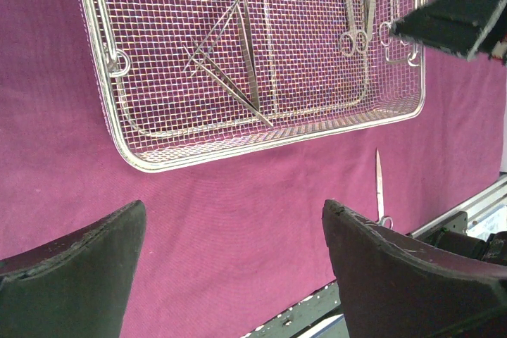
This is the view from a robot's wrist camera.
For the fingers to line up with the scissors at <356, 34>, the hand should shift 152 mm to the right.
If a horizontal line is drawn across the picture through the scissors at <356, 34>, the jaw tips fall below it.
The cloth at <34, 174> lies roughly 168 mm from the fingertips.
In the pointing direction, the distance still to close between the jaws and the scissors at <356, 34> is 286 mm.
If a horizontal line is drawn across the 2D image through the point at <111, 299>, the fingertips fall above it.
